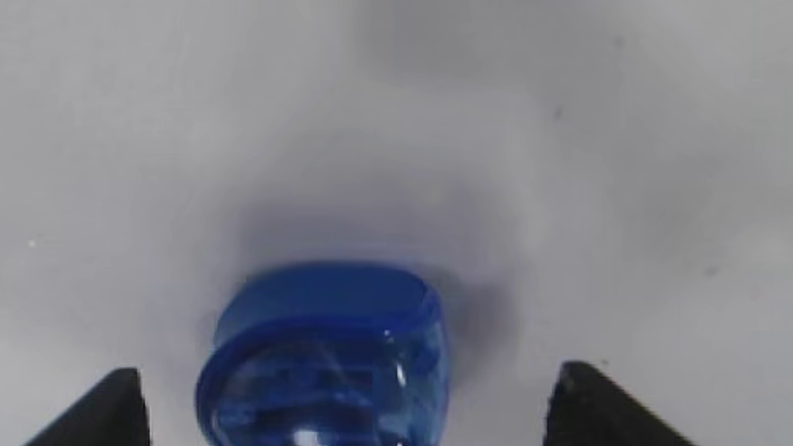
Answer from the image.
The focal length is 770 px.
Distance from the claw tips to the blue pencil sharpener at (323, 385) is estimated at 0.3 cm.
